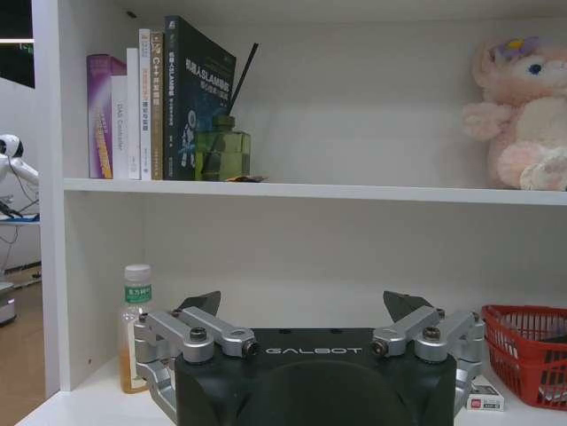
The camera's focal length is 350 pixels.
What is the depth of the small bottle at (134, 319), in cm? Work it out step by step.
Actual span ≈ 20.7 cm
Edges: (130, 393), (138, 264)
Apparent span = √((138 - 130)² + (393 - 264)²) = 129 px
Depth = focal length · actual span / apparent span = 350 · 20.7 / 129 = 56.2 cm
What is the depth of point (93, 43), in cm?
58.4
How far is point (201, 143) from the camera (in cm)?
62.0
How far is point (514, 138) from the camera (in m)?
0.57
